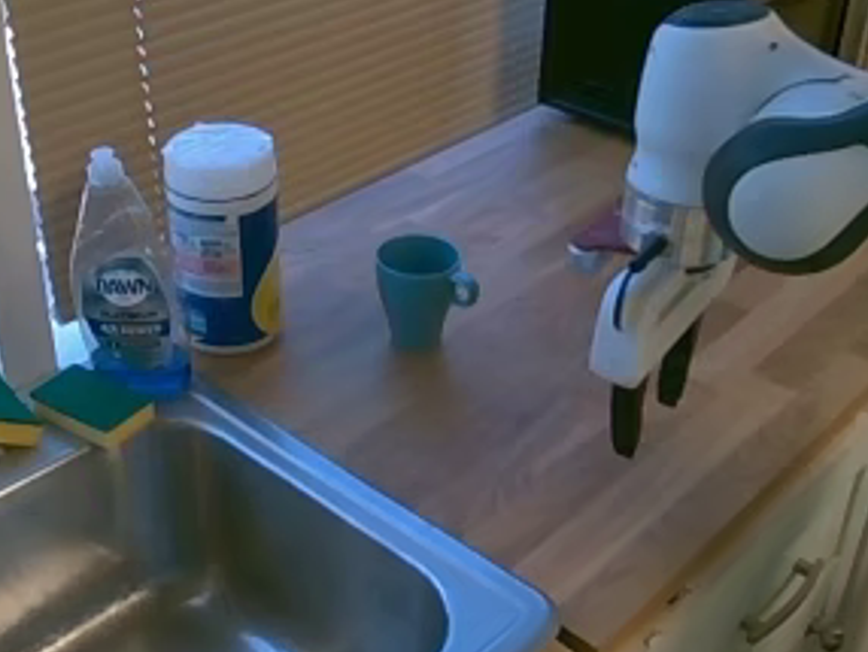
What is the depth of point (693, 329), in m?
0.984
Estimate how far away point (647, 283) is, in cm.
85.7
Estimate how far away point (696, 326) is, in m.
0.988
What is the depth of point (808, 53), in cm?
80.3
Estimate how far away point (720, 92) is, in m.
0.811
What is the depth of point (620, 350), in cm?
86.4
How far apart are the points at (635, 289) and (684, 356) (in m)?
0.173
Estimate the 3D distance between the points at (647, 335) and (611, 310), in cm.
3.9
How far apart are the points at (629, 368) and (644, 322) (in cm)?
3.5
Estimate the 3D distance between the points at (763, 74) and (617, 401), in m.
0.272
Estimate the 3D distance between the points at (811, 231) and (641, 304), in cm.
14.9
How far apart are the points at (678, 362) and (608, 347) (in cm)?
16.4
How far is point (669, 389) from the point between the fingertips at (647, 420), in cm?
4.0
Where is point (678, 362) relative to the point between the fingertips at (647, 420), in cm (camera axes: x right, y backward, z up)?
2.7, -0.6, 4.6
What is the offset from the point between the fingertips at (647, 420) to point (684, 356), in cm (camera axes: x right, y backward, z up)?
3.0, -0.1, 5.2
